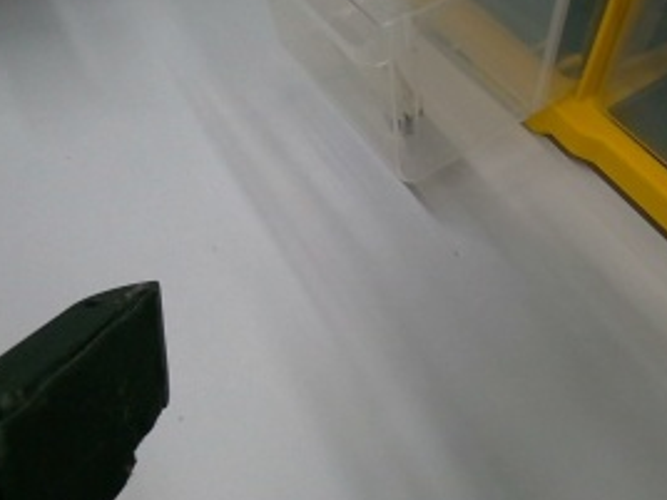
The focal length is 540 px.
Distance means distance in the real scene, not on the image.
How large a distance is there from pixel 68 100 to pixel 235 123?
0.095 meters

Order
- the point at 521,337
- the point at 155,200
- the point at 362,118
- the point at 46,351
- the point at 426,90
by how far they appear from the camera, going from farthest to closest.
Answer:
1. the point at 155,200
2. the point at 362,118
3. the point at 521,337
4. the point at 426,90
5. the point at 46,351

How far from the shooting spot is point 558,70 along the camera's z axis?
0.699 feet

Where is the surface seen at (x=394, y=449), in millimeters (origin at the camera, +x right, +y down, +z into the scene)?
(22, 70, 188)

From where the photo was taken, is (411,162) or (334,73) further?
(334,73)

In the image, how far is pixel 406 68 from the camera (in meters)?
0.166

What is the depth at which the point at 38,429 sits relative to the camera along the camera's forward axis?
0.062 metres

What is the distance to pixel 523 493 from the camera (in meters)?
0.176

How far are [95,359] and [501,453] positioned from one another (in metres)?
0.153

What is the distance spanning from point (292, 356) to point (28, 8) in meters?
0.290

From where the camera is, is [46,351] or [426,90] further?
[426,90]

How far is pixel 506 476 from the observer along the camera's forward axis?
0.587 feet

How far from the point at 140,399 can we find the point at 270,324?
138 mm

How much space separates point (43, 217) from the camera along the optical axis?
0.854 feet

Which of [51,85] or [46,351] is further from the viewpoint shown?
[51,85]

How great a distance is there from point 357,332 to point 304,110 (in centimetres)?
12.5

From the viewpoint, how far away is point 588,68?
8.52 inches

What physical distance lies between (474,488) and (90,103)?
0.265 meters

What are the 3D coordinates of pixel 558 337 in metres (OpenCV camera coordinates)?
(0.087, 0.034, 0.201)

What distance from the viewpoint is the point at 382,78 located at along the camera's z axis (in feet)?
0.596

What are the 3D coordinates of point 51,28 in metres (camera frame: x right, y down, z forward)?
(-0.167, -0.132, 0.335)

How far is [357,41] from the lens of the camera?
155 mm

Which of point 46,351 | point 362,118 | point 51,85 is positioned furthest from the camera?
point 51,85
